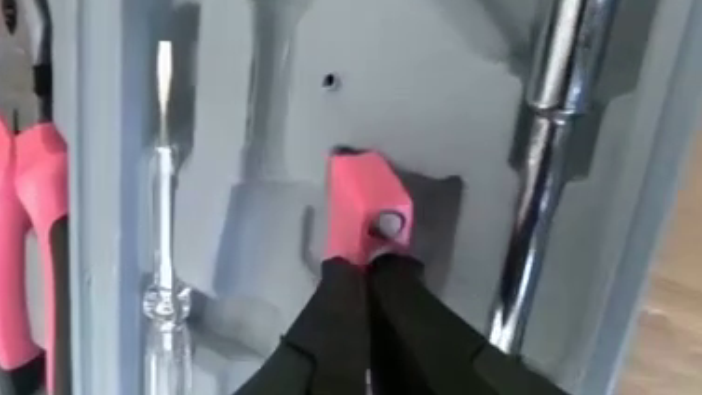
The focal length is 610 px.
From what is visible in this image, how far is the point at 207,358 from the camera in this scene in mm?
170

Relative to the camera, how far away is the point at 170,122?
0.155m

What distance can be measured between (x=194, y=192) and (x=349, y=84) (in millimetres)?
55

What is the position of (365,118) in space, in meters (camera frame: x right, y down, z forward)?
(0.003, -0.016, 0.125)

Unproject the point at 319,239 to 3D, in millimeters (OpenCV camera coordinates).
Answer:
(-8, 10, 142)

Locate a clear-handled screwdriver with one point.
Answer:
(159,217)

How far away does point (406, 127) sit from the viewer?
12.1cm

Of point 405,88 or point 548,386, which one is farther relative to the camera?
point 405,88

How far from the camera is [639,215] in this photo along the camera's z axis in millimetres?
105

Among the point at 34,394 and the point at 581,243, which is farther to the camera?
the point at 34,394

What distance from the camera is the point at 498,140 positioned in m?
0.113

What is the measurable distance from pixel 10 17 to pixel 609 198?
0.175 meters

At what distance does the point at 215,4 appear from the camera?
139 mm

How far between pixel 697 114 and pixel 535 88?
0.083 feet

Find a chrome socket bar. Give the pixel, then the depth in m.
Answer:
(557,84), 0.102 m

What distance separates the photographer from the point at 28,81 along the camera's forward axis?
181 mm

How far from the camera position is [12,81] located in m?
0.186

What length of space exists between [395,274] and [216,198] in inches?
2.64
